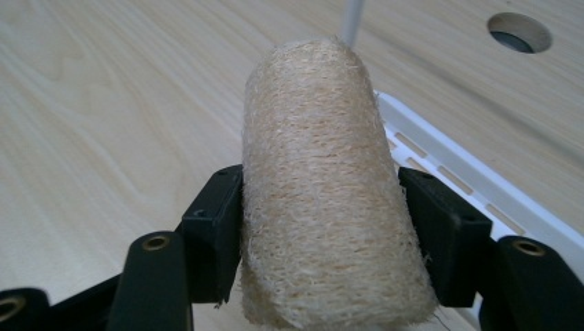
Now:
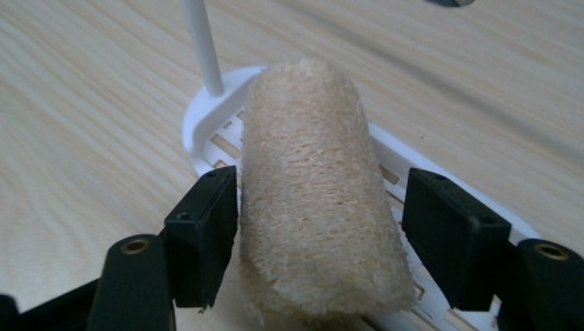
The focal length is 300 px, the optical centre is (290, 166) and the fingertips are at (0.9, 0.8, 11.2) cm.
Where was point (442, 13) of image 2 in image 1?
[518, 56]
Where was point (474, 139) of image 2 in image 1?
[540, 168]
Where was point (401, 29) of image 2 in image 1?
[479, 68]
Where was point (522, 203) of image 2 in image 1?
[579, 225]
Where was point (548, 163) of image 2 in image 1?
out of view
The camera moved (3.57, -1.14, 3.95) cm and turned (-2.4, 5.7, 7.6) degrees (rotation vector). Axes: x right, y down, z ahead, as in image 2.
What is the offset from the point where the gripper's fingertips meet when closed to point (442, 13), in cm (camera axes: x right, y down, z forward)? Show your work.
Same point in image 1: (518, 56)
Lens distortion: small
Corrected for the turn = (518, 56) rotated by (2.4, -5.7, -7.6) degrees = (462, 23)
Disparity in x = 462 − 442 = 20 px
Pixels from centre = 462 − 290 = 172 px
Depth = (focal length × move right − pixels from centre × move ahead) ÷ disparity = (300 × 3.57 − 172 × 3.95) ÷ 20 = (1071 − 679.4) ÷ 20 = 391.6 ÷ 20 = 19.6 cm
Right of the camera ≈ 10.1 cm
Down from the camera ≈ -10.1 cm
Offset = (right, down, depth) − fingertips = (10.1, -10.1, 19.6) − (0.9, 0.8, 11.2) = (9.2, -10.9, 8.4) cm
Between the fingers? no
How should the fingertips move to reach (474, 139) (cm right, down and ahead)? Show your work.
Same point in image 1: (540, 168)
Lens distortion: small, but the point shifts too little to triangulate reliably
Depth ≈ 14.9 cm
Right of the camera = (x − centre x) × depth ÷ focal length = (474 − 290) × 14.9 ÷ 300 = 9.1 cm
Down from the camera = (y − centre y) × depth ÷ focal length = (139 − 166) × 14.9 ÷ 300 = -1.3 cm
Offset = (right, down, depth) − fingertips = (9.1, -1.3, 14.9) − (0.9, 0.8, 11.2) = (8.2, -2.1, 3.7) cm
Between the fingers? no
